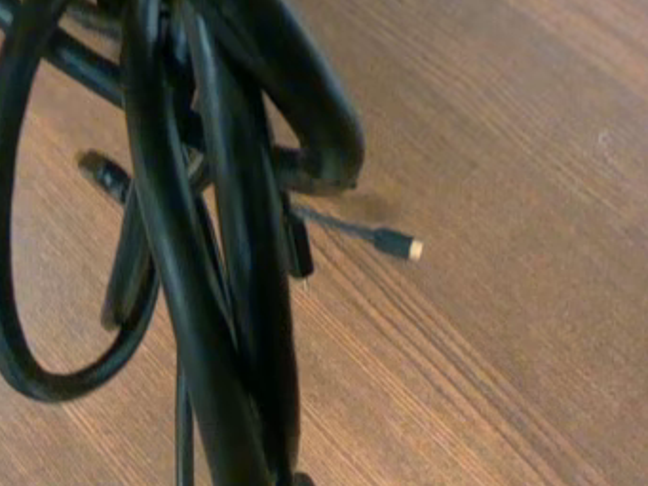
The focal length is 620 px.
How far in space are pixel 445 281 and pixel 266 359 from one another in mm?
341

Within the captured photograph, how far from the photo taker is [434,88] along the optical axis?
47.3 cm

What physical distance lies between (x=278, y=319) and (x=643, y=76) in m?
0.503

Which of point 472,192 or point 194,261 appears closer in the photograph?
point 194,261

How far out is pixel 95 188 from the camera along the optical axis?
1.352 ft

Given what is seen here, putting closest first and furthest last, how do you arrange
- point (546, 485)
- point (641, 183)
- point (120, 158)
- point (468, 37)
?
point (546, 485) < point (120, 158) < point (641, 183) < point (468, 37)

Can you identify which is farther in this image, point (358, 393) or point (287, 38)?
point (358, 393)

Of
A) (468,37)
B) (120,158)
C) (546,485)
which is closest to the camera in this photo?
(546,485)

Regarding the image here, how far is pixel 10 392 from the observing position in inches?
13.83

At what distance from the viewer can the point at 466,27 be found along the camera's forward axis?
501 millimetres

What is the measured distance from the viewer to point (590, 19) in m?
0.515

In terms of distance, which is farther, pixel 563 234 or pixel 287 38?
pixel 563 234

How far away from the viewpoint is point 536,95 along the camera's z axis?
0.478 m

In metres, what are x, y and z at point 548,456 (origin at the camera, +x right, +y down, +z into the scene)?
(0.131, 0.126, 0.367)

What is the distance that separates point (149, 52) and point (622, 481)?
1.262ft

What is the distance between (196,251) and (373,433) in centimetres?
31.2

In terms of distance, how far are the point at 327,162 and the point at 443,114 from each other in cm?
39.7

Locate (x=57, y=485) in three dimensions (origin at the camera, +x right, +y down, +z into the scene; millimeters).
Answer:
(-152, 138, 333)

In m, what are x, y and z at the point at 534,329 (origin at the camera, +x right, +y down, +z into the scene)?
(0.133, 0.055, 0.400)

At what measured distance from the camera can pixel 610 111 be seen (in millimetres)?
479

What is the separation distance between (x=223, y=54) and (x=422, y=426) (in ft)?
1.083

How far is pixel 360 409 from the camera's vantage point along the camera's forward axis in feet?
1.207

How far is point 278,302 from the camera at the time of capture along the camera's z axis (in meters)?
0.079
